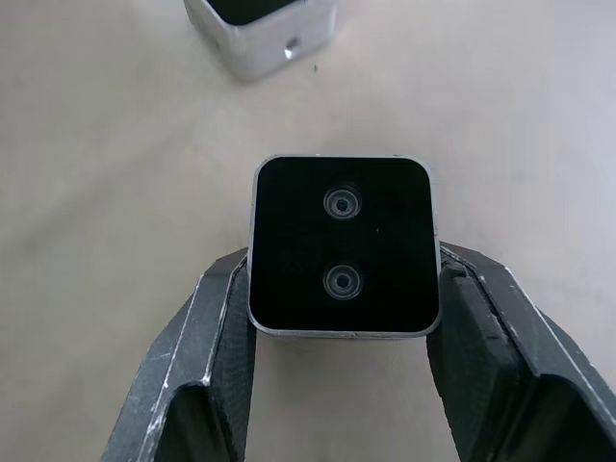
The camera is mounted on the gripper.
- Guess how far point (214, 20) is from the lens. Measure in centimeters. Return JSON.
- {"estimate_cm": 11.1}
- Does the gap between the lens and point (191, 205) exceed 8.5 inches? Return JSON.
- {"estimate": false}
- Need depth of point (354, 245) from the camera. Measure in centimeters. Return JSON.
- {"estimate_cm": 8.2}
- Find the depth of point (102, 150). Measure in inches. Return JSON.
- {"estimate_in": 4.8}
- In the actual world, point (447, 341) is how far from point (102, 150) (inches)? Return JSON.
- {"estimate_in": 4.5}
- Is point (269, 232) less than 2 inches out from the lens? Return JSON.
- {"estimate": false}
